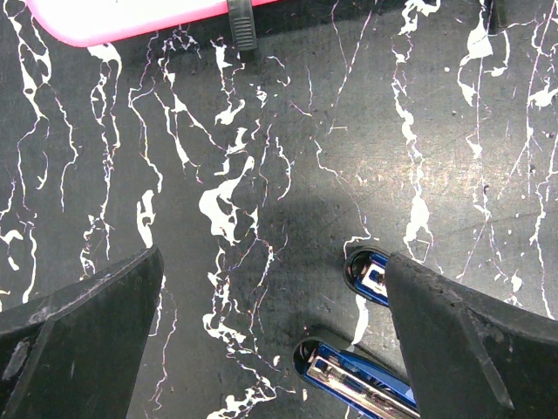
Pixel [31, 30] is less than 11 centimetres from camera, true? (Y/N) N
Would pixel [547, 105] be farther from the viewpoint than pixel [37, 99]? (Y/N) N
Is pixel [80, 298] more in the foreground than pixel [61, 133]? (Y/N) Y
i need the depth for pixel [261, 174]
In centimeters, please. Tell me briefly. Close to 24.5 centimetres.
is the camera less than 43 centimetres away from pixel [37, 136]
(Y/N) Y
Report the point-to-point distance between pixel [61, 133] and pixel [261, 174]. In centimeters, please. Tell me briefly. About 14.9 centimetres, straight-line.
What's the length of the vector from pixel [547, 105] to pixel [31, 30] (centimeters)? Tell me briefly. Estimated: 34.5 centimetres.
